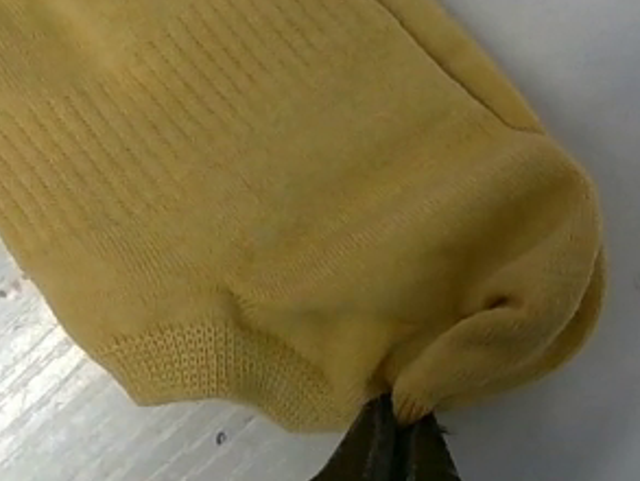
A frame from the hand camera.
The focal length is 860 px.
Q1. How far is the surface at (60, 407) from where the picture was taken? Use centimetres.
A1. around 15.8 centimetres

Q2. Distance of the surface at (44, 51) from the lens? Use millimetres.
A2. around 149 millimetres

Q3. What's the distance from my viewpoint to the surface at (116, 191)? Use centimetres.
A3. around 14.6 centimetres

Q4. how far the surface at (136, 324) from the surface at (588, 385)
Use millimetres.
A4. around 80 millimetres

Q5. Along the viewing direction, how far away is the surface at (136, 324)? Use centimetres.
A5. around 14.4 centimetres

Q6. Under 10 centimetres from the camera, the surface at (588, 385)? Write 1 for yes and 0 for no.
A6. 0

